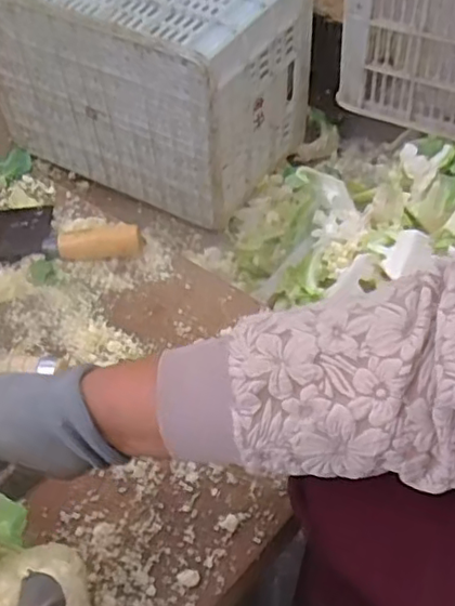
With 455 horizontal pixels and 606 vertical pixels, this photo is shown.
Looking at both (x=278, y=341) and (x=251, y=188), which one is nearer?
(x=278, y=341)

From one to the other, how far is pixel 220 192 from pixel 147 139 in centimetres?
14.1

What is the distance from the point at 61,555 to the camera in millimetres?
390

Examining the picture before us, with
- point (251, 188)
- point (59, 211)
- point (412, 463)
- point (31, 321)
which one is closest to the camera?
point (412, 463)

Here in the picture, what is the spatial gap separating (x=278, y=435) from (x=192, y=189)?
2.689 ft

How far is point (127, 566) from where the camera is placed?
466 millimetres

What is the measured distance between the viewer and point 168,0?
0.984 meters

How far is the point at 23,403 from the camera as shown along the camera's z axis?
1.261 ft

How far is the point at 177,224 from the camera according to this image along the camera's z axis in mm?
1162

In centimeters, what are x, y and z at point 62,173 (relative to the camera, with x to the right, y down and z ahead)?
(-30.0, -23.3, 124.0)

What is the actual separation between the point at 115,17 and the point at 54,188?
0.338 metres

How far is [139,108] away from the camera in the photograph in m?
1.038

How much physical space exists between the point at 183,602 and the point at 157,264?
1.122 feet

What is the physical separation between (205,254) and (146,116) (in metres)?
0.228

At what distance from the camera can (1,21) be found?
1.047 metres

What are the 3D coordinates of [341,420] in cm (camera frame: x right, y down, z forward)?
(5.8, 6.0, 33.4)

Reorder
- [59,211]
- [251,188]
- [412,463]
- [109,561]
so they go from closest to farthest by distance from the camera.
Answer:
[412,463] → [109,561] → [59,211] → [251,188]

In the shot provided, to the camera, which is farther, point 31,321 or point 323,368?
point 31,321

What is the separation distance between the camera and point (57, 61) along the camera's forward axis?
3.431 feet

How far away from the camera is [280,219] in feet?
3.675

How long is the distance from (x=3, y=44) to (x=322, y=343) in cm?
93.5

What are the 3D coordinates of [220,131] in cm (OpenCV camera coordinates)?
(-1.0, -25.4, 102.5)

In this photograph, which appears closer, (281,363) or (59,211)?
(281,363)
